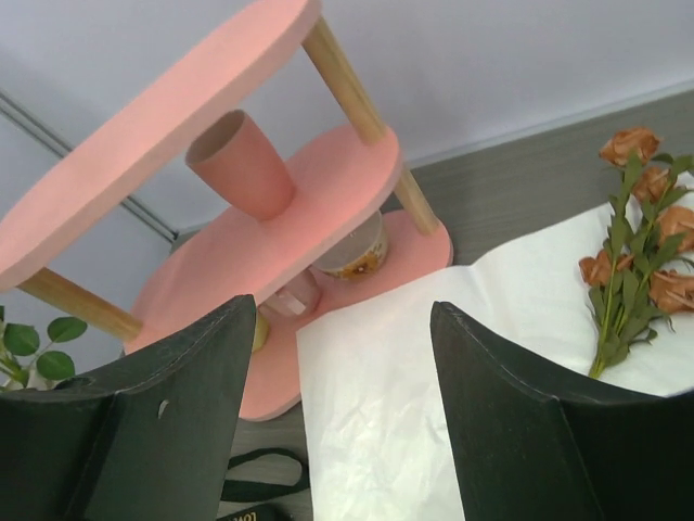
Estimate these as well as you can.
range to pixel (552, 470)	62 mm
pixel (630, 367) z-depth	386 mm
closest to lens, pixel (172, 107) or pixel (323, 289)	Pixel (172, 107)
camera-to-pixel (679, 219) distance	403 mm
